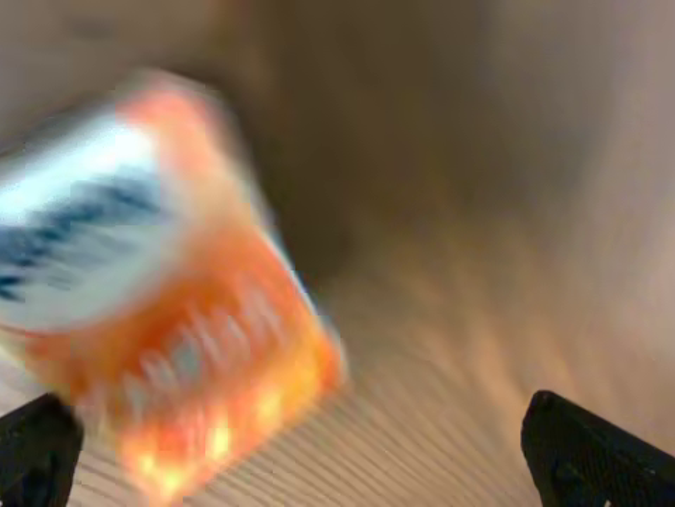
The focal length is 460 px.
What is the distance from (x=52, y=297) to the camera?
7.3cm

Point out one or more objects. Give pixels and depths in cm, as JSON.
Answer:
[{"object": "orange packet", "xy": [113, 268], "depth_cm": 7.5}]

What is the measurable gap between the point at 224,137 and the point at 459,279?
88 millimetres

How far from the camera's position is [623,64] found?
0.15 metres

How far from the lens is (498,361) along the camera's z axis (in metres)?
0.18

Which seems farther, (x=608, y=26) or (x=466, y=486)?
(x=466, y=486)

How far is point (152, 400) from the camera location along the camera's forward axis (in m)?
0.09

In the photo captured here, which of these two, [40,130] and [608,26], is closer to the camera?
[40,130]

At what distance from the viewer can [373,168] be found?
0.385ft

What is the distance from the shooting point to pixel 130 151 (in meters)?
0.07

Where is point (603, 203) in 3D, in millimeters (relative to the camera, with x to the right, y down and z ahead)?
(93, -18, 168)

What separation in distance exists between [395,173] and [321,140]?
0.02 m

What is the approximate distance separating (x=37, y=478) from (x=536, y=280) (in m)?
0.16

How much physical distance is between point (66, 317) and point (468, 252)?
0.11 metres

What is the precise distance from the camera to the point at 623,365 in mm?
226

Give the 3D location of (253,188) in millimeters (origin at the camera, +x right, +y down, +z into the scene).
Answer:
(-19, -15, 104)

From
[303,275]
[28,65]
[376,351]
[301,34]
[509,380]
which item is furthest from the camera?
[509,380]

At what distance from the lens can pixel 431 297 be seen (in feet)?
0.48
